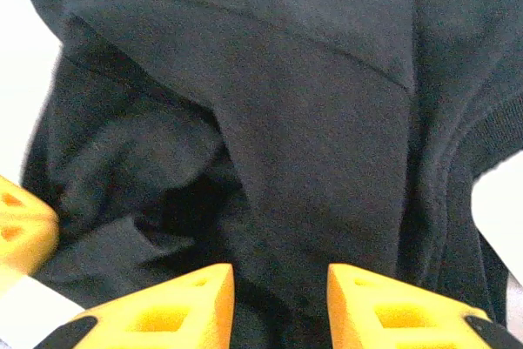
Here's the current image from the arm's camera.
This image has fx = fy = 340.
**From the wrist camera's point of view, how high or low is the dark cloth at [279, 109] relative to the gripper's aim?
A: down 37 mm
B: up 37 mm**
B

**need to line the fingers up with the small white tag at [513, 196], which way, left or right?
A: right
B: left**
A

